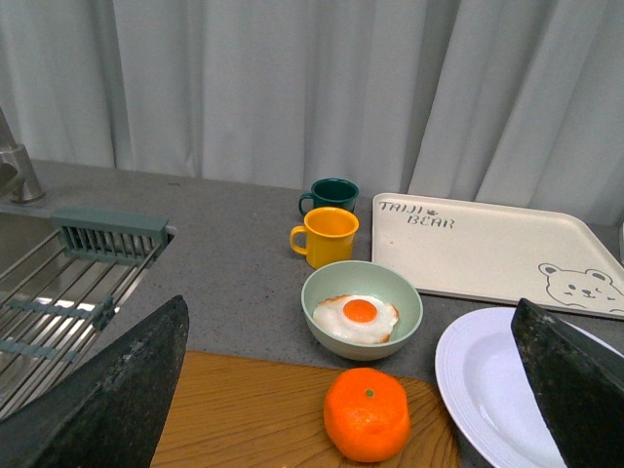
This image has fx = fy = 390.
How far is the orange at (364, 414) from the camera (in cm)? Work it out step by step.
True span ≈ 7.0 cm
Opposite edges: (324, 414), (409, 414)
Apparent span = 409 − 324 = 85 px
Distance from the camera = focal length × true span / apparent span = 390 × 7.0 / 85 = 32.1 cm
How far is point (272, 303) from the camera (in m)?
0.500
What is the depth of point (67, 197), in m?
0.713
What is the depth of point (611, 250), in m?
0.649
